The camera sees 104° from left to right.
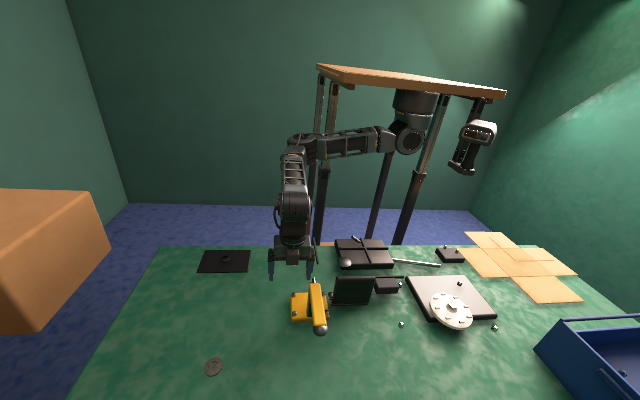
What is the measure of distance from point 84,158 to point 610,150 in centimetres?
387.9

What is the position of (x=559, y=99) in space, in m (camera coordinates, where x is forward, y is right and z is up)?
(2.127, 2.031, 0.852)

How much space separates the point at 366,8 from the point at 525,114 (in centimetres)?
181.2

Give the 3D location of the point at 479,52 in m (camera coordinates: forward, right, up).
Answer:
(2.218, 1.410, 1.304)

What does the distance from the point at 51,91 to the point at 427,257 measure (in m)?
2.47

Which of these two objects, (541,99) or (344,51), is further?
(541,99)

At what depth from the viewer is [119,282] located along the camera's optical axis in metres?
1.69

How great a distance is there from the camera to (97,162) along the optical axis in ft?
6.76

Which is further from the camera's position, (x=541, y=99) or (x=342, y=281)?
(x=541, y=99)

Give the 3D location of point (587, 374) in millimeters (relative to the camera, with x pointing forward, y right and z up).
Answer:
(639, 681, -444)

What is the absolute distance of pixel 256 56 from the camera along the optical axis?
2016 millimetres

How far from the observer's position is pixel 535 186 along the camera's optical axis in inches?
90.77

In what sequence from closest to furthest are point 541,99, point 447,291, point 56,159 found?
point 447,291 → point 56,159 → point 541,99

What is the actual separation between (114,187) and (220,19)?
1.72m

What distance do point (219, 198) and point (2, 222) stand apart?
1.92m

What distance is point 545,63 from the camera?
7.376 ft

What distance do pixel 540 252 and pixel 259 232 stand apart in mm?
1963

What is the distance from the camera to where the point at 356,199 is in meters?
2.83

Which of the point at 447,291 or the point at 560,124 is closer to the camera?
the point at 447,291

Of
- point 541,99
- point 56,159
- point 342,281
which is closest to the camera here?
point 342,281

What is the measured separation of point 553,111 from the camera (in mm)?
2171

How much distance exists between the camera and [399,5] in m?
1.97

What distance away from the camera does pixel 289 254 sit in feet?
2.03
